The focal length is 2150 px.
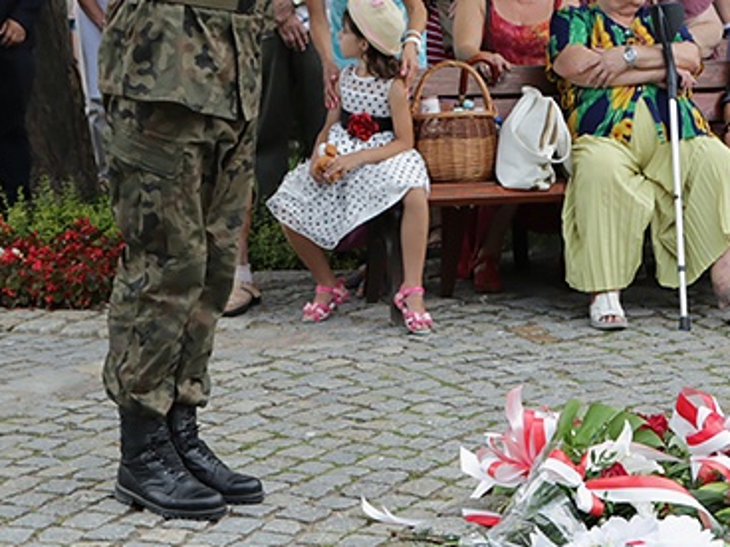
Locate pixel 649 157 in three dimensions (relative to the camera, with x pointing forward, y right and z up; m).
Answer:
(8.88, 1.16, 0.48)

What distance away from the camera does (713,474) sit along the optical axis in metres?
5.31

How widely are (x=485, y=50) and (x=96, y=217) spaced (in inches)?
79.0

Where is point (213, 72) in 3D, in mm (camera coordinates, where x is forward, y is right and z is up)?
(5894, -417, 553)

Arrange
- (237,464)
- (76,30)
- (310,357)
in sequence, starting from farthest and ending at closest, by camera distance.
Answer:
(76,30), (310,357), (237,464)

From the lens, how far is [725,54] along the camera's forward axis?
31.6 ft

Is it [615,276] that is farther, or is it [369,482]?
[615,276]

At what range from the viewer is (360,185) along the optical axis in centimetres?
875

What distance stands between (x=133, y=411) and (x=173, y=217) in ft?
1.93

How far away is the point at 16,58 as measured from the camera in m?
10.3

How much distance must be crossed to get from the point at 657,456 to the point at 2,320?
429 centimetres

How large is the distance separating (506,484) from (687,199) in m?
3.55

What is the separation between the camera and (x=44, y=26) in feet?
36.6

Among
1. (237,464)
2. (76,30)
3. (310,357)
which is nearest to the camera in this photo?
(237,464)

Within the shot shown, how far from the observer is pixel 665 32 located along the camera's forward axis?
346 inches

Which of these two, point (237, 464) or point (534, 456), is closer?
point (534, 456)

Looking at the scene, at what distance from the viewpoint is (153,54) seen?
586cm

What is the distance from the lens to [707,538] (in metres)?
4.48

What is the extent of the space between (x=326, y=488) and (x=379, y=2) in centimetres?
298

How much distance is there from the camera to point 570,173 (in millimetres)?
8853

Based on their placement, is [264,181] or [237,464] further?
[264,181]

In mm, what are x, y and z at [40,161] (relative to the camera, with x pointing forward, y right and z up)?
(11257, -1707, 589)

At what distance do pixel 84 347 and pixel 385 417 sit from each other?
1813 mm
